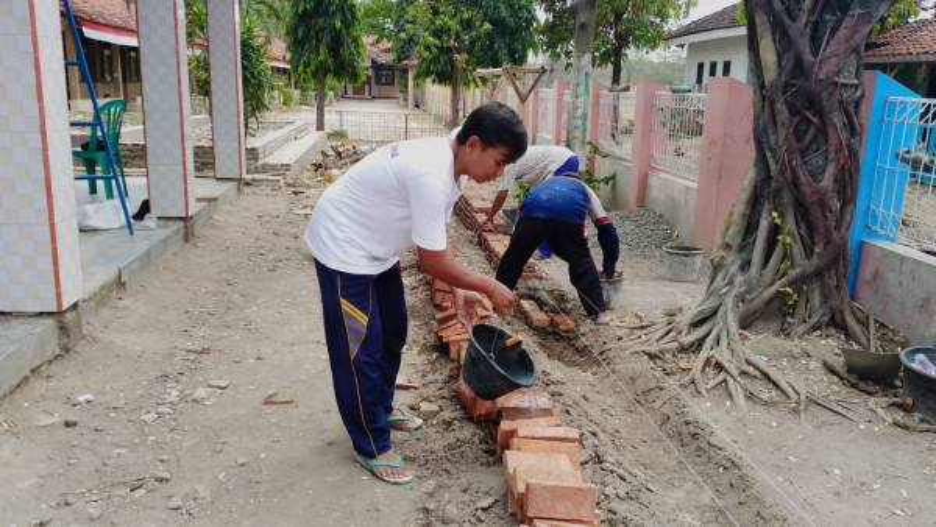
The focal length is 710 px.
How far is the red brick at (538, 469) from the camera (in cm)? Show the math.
Endpoints: (505, 475), (581, 475)
Actual span ≈ 29.0 cm
Apparent span = 581 - 505 = 76 px
Distance from the camera = focal length * actual span / apparent span = 710 * 29.0 / 76 = 270.9 cm
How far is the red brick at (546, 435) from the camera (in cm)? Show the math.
Endpoints: (516, 431), (579, 435)
Actual span ≈ 27.1 cm
Apparent span = sqrt((579 - 516)^2 + (435 - 431)^2) = 63 px
Distance from the camera = focal length * actual span / apparent span = 710 * 27.1 / 63 = 305.4 cm
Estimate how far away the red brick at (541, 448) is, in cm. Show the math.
Endpoints: (511, 439), (580, 459)
Actual span ≈ 29.5 cm
Apparent span = sqrt((580 - 511)^2 + (459 - 439)^2) = 72 px
Distance from the camera = focal length * actual span / apparent span = 710 * 29.5 / 72 = 290.9 cm
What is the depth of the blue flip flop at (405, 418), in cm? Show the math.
Endpoints: (388, 415), (421, 428)
Actual span ≈ 17.8 cm
Apparent span = sqrt((421 - 388)^2 + (428 - 415)^2) = 35 px
Distance from the camera = focal length * actual span / apparent span = 710 * 17.8 / 35 = 361.1 cm
